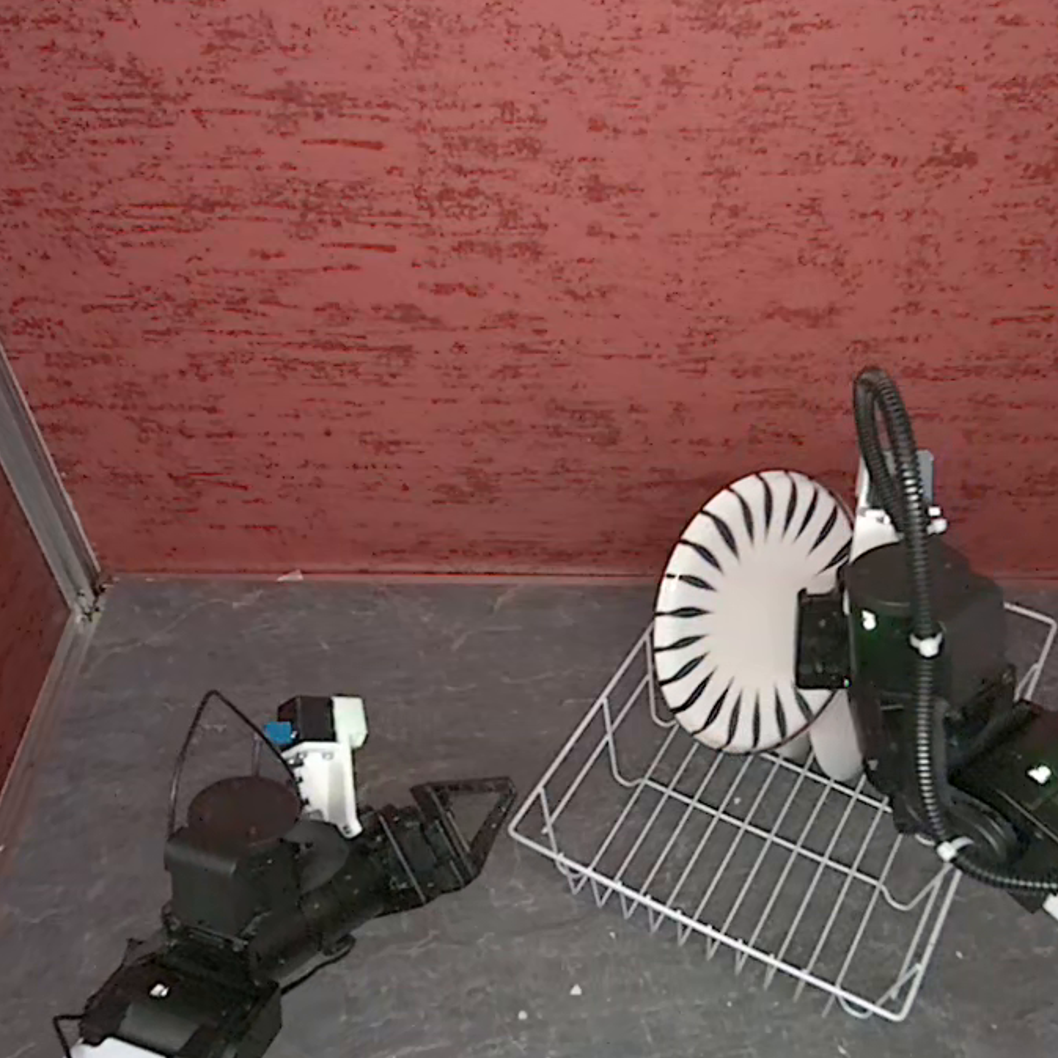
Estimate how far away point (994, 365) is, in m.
1.073
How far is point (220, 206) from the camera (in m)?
0.953
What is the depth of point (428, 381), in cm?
108.0
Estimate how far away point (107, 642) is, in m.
1.199
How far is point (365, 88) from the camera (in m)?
0.869
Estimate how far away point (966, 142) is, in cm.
90.8
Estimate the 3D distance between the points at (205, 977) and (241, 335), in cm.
65.1
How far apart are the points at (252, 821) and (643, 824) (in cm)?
48.3
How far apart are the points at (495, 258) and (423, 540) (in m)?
0.355
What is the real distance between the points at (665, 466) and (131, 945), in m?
0.726
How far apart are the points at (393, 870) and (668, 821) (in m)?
0.389
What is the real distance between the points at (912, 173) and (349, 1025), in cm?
83.1
